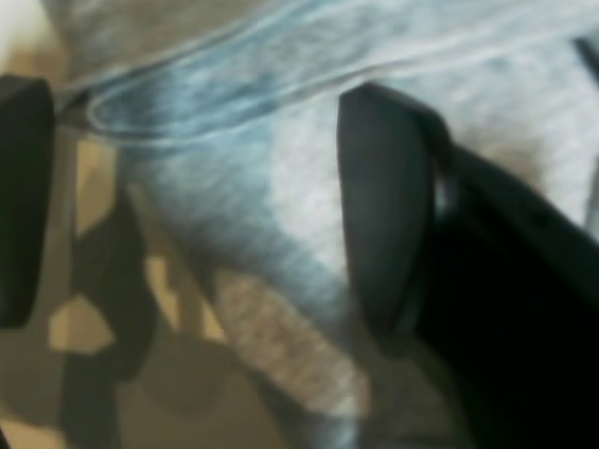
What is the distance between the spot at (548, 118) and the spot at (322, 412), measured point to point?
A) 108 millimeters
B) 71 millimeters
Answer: B)
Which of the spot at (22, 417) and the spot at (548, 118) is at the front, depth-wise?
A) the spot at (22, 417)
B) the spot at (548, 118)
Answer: B)
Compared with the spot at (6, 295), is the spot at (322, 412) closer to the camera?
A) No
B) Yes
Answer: A)
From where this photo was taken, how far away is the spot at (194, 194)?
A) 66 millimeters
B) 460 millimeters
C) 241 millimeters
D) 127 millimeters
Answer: D)
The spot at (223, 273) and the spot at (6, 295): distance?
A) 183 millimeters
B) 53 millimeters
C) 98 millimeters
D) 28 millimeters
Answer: B)
